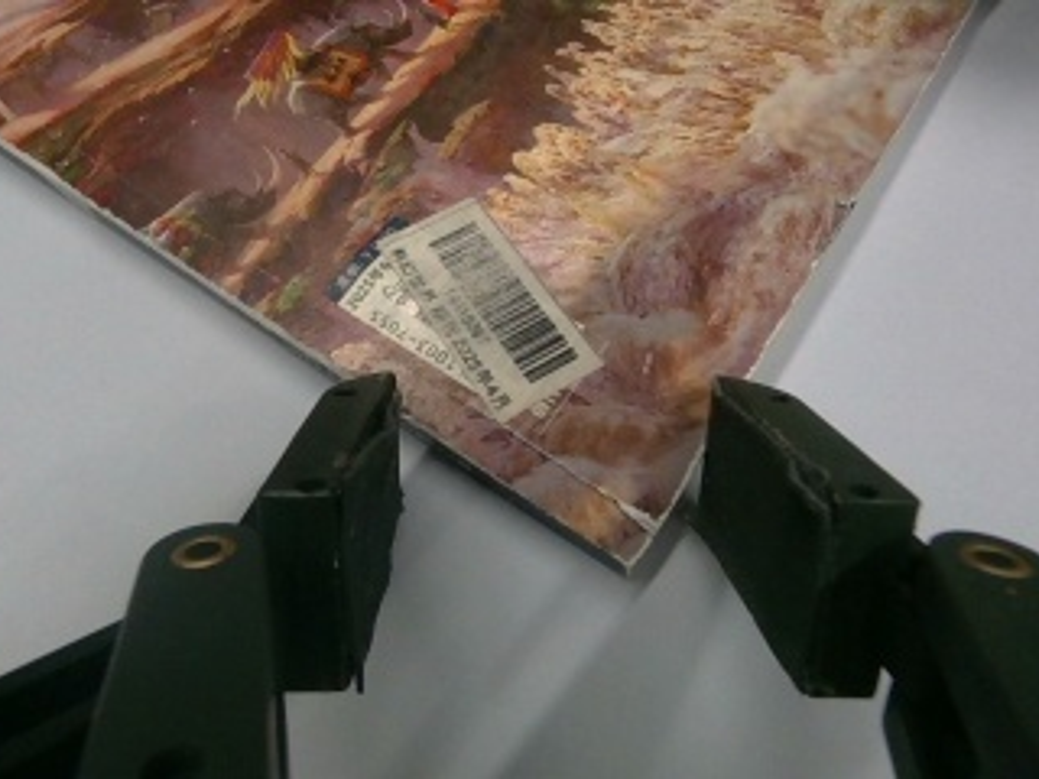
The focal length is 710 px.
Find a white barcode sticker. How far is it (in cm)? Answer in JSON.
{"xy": [495, 309], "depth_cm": 11.8}
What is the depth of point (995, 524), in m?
0.11
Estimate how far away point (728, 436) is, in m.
0.09
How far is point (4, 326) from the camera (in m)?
0.12
